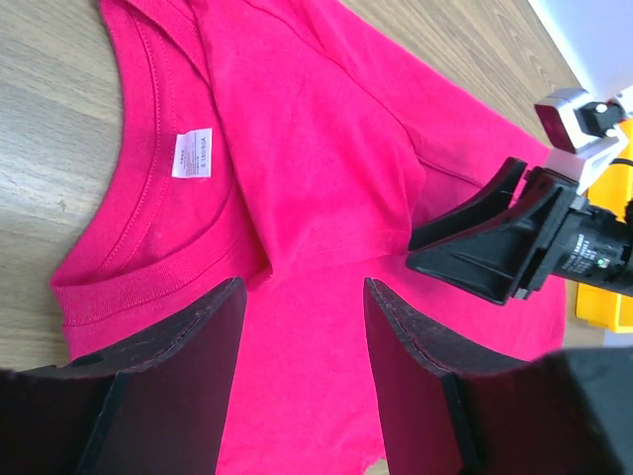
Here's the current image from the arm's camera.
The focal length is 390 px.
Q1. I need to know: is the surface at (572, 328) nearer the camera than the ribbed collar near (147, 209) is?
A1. no

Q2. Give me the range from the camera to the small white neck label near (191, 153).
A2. About 20.6 cm.

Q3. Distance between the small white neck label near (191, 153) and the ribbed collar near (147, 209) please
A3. Roughly 3.9 cm in a straight line.

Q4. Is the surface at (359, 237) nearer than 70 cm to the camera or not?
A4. yes

